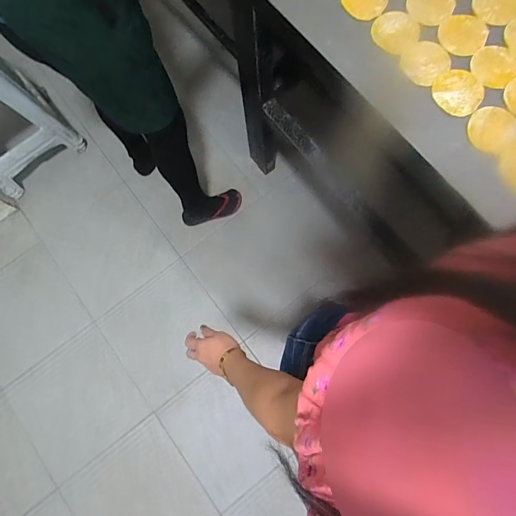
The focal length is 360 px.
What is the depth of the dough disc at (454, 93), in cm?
59.1
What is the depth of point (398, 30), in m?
0.616
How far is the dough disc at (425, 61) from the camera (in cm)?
60.9
